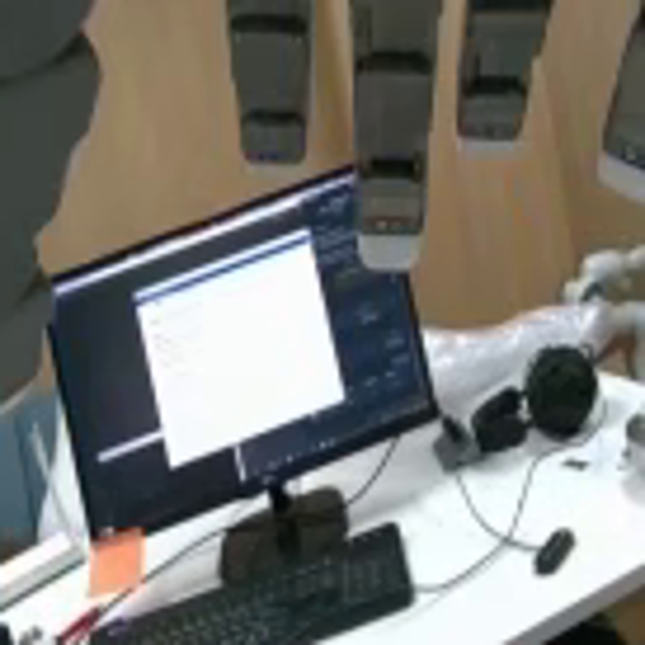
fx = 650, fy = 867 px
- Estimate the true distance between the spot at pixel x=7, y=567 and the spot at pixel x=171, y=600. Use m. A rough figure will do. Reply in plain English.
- Just about 0.4 meters.
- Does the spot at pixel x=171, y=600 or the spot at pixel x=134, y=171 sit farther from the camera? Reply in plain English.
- The spot at pixel x=134, y=171, it's more distant.
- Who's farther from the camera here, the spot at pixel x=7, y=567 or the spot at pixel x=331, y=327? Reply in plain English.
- The spot at pixel x=7, y=567 is further.
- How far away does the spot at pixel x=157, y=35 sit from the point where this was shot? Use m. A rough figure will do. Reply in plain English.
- About 2.6 meters from the camera.
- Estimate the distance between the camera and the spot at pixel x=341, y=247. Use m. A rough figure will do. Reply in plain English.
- Estimated at 1.0 meters.
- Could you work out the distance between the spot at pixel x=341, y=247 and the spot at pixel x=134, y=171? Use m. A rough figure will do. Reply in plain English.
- It comes to 1.8 meters.
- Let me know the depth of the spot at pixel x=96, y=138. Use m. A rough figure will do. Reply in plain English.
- Maybe 2.6 meters.
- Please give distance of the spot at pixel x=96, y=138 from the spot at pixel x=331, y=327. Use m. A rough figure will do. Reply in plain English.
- approx 1.9 meters
